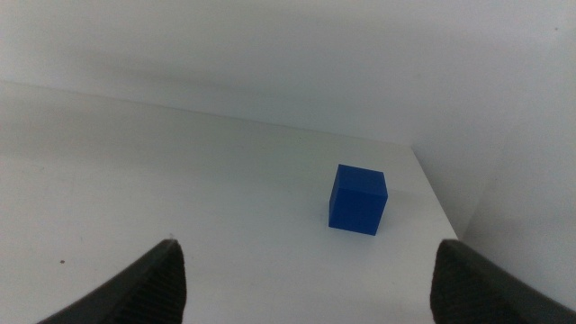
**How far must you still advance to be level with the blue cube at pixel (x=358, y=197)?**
25.8 cm.

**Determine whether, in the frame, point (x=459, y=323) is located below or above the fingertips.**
Below.

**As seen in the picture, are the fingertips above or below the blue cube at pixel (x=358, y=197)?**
Below.

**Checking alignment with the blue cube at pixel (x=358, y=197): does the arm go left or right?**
Right.

